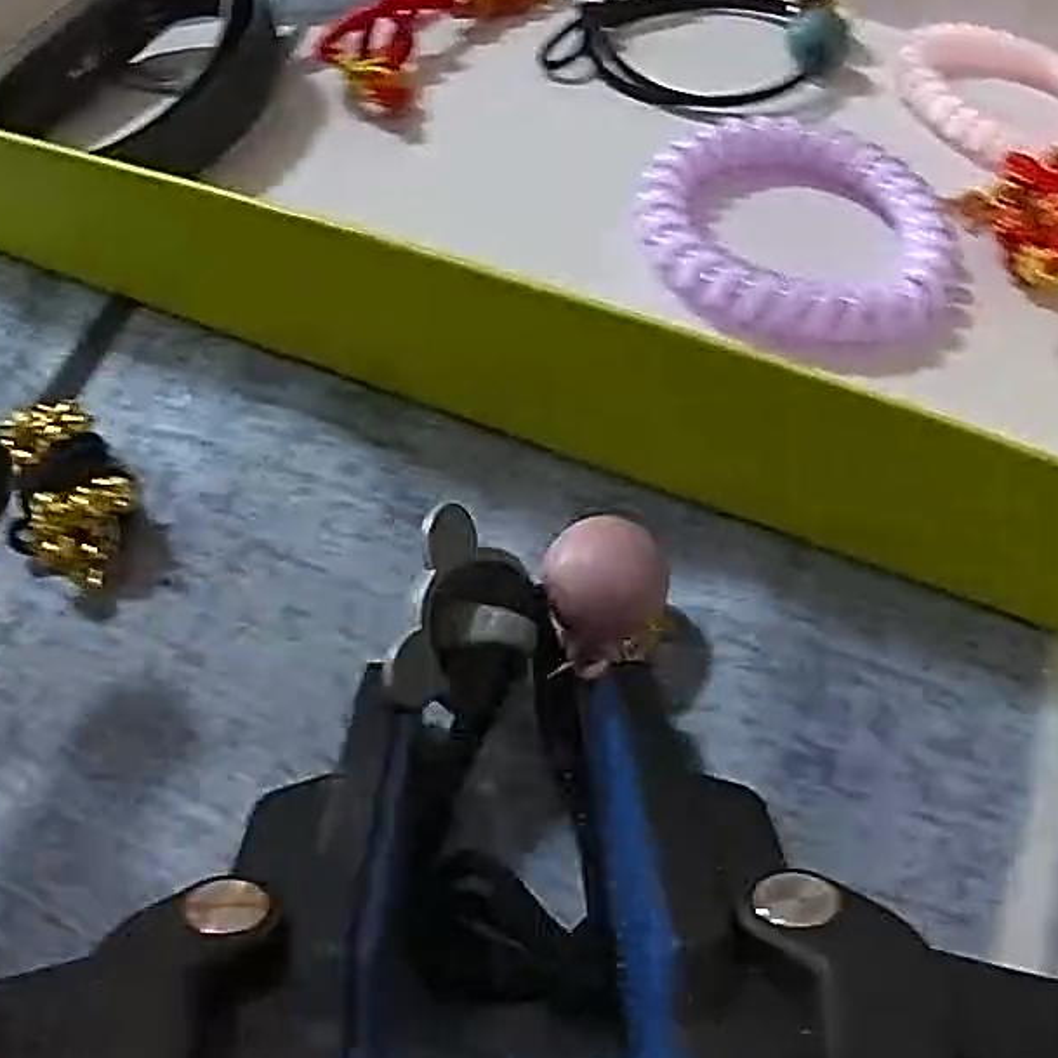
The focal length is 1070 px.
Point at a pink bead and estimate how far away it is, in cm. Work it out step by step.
Location: (607, 574)
Endpoints: (577, 524), (637, 643)
Size in pixels = √((637 − 577)² + (643 − 524)²) = 133 px
Actual size ≈ 1.5 cm
Distance = focal length × actual size ÷ size in pixels = 1070 × 1.5 ÷ 133 = 12.1 cm
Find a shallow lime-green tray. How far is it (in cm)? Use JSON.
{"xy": [838, 464], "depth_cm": 12.3}
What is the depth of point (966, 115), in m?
0.187
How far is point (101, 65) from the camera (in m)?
0.204
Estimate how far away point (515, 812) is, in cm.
11.9
